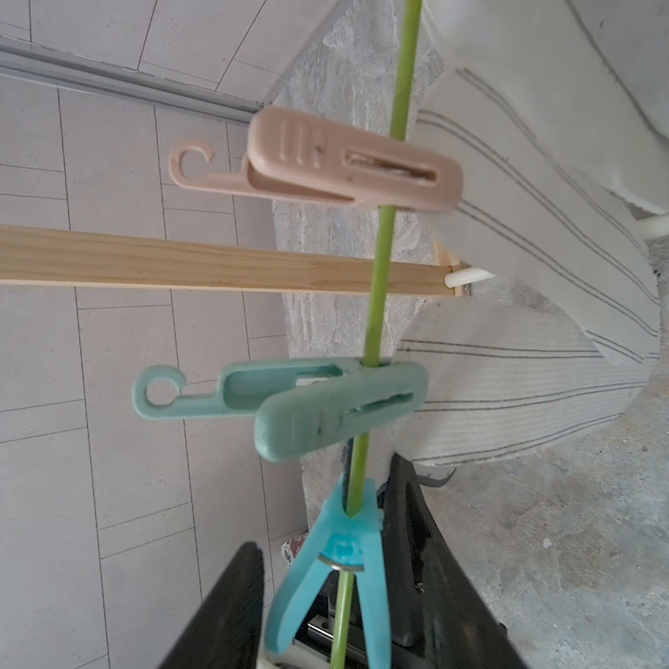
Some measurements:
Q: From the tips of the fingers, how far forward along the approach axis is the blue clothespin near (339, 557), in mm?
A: About 14 mm, forward only.
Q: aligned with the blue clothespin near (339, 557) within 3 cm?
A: yes
